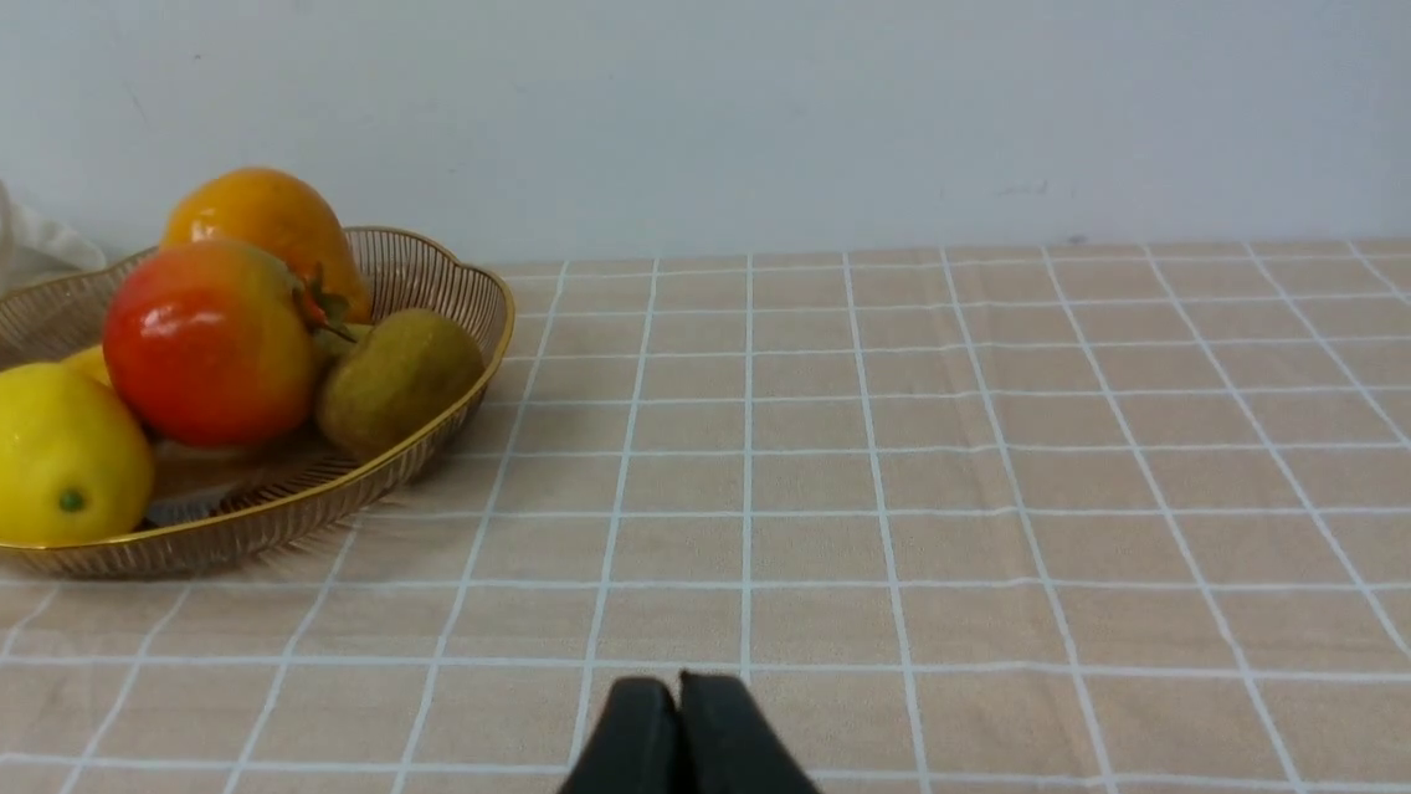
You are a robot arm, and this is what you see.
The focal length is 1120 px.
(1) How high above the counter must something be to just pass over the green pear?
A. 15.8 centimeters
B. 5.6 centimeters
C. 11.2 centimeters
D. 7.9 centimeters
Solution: B
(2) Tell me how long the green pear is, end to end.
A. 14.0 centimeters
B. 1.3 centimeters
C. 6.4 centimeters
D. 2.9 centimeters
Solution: C
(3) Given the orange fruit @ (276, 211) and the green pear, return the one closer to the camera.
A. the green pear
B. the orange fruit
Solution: A
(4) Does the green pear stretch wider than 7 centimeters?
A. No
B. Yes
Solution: A
